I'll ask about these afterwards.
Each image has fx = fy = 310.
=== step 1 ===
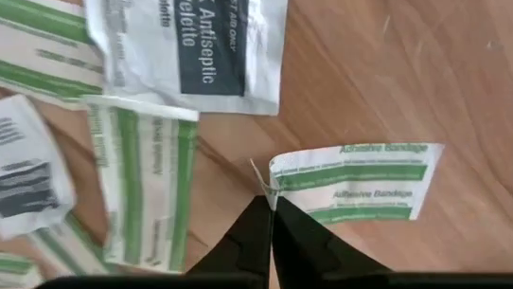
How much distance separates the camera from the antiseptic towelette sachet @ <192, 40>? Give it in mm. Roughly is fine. Approx. 91 mm.
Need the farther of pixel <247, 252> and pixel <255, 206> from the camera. Pixel <255, 206>.
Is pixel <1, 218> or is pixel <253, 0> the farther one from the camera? Pixel <1, 218>.
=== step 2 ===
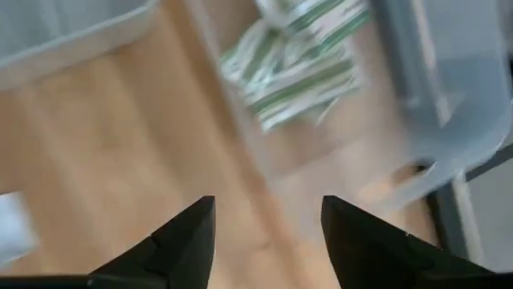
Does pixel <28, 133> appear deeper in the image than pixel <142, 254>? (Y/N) Y.
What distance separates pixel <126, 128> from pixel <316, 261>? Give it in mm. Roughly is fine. Approx. 181 mm.
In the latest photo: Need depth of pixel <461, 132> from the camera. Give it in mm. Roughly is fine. Approx. 210 mm.
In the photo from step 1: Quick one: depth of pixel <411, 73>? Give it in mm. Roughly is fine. Approx. 94 mm.
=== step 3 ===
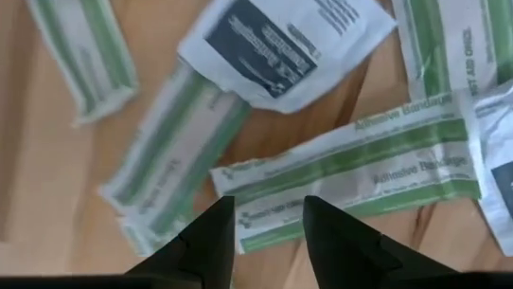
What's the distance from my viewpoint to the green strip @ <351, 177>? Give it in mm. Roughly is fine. Approx. 110 mm.
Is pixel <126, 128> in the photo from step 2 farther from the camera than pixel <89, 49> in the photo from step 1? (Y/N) Y.
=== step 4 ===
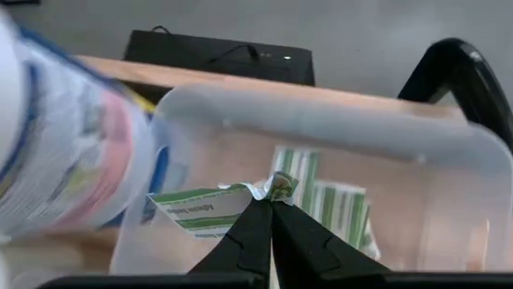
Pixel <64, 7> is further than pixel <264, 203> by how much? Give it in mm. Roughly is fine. Approx. 1383 mm.
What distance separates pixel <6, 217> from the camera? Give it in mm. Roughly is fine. Approx. 128 mm.
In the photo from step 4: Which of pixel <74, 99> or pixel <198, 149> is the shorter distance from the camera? Pixel <74, 99>.
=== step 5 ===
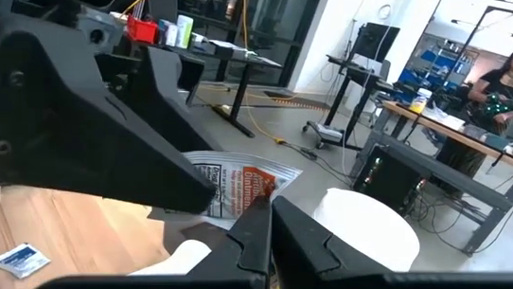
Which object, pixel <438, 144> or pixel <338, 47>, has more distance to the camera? Pixel <338, 47>.
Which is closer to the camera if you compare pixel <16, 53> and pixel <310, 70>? Pixel <16, 53>.
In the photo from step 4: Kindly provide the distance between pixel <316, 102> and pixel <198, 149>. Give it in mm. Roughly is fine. Approx. 108 mm.
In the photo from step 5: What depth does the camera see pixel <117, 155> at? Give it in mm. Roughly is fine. Approx. 103 mm.
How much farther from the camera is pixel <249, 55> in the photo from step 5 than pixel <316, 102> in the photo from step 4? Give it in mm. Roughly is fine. 2999 mm.
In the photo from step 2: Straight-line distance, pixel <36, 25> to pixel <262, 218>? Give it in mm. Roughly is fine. Approx. 190 mm.
